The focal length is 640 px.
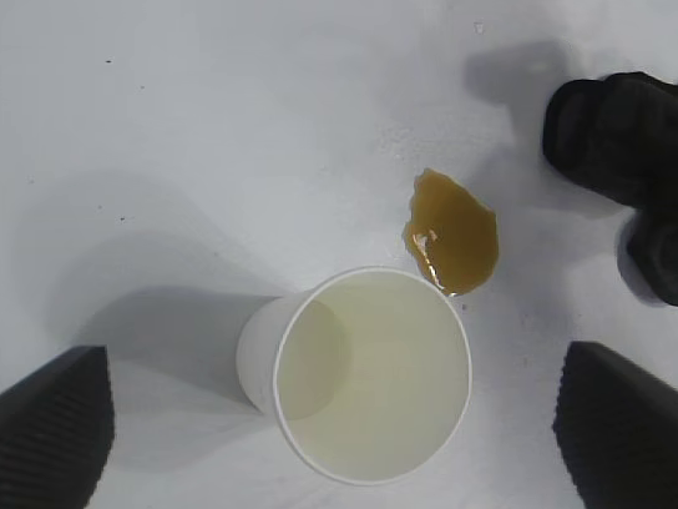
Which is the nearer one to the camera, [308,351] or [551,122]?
[308,351]

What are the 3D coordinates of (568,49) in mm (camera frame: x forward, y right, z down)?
(359, 129, -115)

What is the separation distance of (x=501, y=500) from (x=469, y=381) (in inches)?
4.85

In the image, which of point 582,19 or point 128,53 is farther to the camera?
point 582,19

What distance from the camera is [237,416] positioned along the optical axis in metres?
0.26

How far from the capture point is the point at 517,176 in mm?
337

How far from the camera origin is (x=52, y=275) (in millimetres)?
236

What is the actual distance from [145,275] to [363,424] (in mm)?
102

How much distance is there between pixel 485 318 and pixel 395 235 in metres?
0.06

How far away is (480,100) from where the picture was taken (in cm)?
33.1

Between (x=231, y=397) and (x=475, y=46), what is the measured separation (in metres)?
0.21

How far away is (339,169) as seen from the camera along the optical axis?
11.49 inches

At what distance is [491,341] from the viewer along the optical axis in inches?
12.59

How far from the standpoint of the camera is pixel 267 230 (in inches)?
10.78

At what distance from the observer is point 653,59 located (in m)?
0.38

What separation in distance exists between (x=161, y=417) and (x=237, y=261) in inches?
2.64

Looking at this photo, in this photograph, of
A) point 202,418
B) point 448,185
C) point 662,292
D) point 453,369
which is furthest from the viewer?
point 662,292

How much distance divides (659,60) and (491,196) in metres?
0.15

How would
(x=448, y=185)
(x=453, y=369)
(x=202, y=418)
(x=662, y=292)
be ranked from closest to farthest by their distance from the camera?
(x=453, y=369) → (x=202, y=418) → (x=448, y=185) → (x=662, y=292)

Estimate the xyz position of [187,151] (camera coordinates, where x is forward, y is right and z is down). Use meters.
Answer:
(0.262, -0.062, -0.042)

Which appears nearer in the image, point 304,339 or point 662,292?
point 304,339

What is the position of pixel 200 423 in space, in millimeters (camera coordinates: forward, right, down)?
(254, -54, 66)

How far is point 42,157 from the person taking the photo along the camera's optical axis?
0.24m
